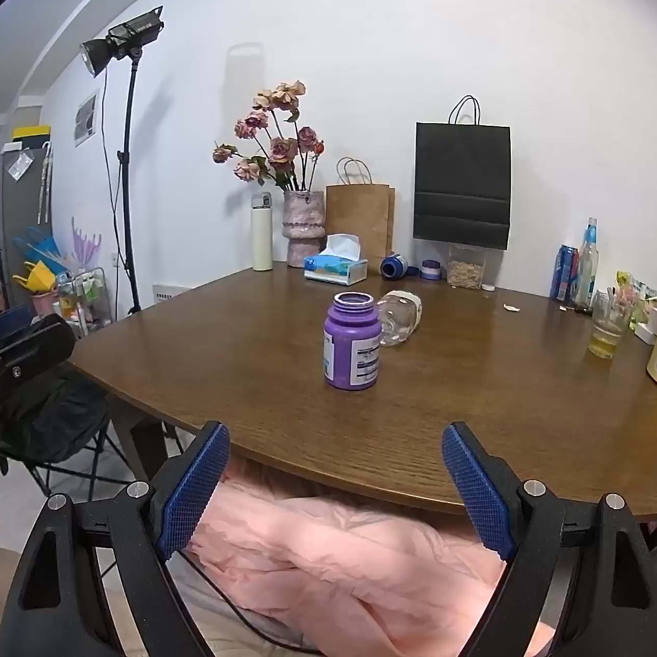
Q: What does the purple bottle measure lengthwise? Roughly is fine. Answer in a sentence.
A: A ruler laid along the purple bottle would read about 109 mm.
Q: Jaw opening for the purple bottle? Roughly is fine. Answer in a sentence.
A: The purple bottle is approximately 61 mm in width.
